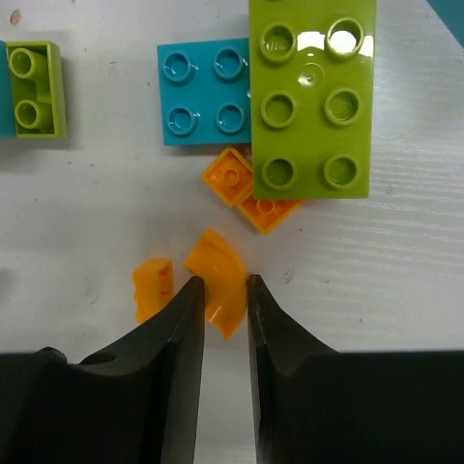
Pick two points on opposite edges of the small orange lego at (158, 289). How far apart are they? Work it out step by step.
Actual size ≈ 1.5 cm
Edges: (135, 291), (173, 288)
Size in pixels = √((173 − 135)² + (291 − 288)²) = 38 px
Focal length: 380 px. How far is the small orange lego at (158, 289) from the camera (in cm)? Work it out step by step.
Distance = focal length × actual size ÷ size in pixels = 380 × 1.5 ÷ 38 = 15.0 cm
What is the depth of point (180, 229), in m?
0.153
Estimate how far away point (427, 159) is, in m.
0.133
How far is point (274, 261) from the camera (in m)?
0.150
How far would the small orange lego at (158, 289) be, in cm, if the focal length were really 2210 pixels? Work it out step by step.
Distance = focal length × actual size ÷ size in pixels = 2210 × 1.5 ÷ 38 = 87.2 cm
